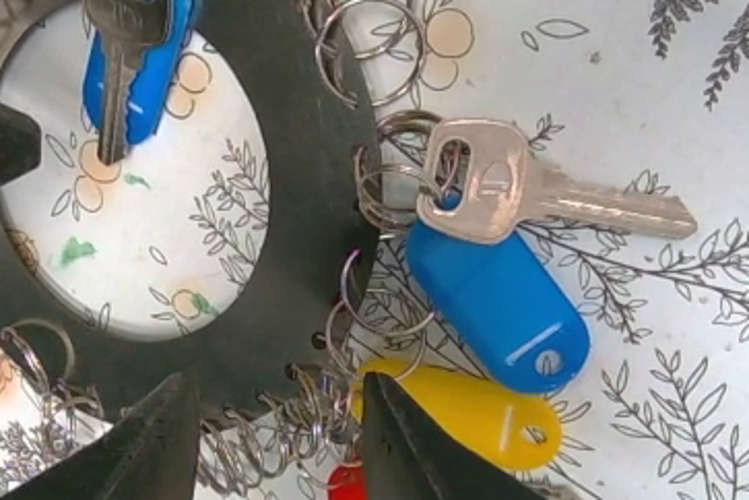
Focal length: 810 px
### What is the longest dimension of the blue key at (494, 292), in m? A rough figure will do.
Probably 0.04 m.

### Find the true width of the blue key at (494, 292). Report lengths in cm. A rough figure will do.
Around 2 cm across.

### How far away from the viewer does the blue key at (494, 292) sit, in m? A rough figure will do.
It's 0.17 m away.

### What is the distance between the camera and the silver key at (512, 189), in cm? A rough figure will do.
16 cm from the camera.

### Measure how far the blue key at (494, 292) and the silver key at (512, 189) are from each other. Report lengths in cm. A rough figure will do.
About 2 cm apart.

